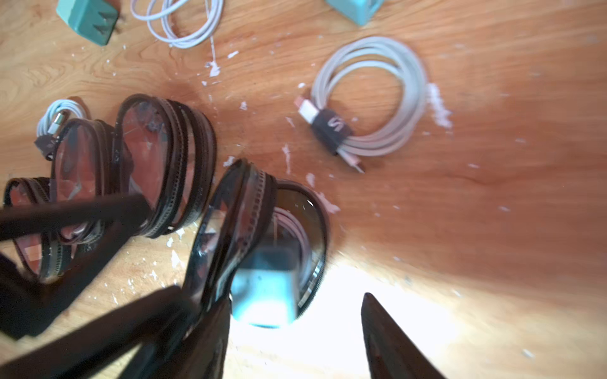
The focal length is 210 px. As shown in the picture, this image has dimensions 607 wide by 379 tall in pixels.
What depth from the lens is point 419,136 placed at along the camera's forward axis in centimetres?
13.6

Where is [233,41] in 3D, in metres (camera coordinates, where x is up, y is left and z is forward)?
(0.114, 0.055, 0.182)

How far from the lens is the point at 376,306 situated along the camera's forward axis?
0.083m

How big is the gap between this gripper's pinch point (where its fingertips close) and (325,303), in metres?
0.067

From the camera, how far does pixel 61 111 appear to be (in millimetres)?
245

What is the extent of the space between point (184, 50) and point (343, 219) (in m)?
0.202

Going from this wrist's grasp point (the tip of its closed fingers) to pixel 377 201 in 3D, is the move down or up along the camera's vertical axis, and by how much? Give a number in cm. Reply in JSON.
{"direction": "up", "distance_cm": 4.0}

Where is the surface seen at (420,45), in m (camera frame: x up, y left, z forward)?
(0.084, -0.080, 0.137)

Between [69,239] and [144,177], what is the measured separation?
0.089 m

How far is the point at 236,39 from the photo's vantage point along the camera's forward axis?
181mm

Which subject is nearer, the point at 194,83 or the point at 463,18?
the point at 463,18

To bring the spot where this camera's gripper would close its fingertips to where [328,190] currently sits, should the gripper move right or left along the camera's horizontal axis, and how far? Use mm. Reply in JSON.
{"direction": "right", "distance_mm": 22}

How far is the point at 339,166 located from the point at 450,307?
0.345 feet

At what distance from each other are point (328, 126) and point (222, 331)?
11.3cm

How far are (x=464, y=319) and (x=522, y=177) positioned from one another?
83 millimetres

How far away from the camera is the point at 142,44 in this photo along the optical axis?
0.706 ft

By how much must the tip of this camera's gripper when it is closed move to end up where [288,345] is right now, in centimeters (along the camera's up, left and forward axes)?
(-6.3, 0.7, 6.6)

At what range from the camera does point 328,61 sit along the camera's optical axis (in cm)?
14.4

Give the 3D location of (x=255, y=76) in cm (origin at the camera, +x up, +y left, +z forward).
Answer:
(8.3, 3.4, 17.4)

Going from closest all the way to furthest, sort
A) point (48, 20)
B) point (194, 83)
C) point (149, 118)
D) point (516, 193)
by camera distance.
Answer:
point (516, 193) < point (149, 118) < point (194, 83) < point (48, 20)

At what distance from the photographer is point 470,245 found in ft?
0.412

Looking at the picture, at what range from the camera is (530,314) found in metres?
0.117

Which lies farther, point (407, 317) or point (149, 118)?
point (149, 118)

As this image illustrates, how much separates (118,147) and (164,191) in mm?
67

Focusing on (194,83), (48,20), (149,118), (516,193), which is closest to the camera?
(516,193)

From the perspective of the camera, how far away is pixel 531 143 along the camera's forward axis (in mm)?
118

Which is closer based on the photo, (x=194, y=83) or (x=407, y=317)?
(x=407, y=317)
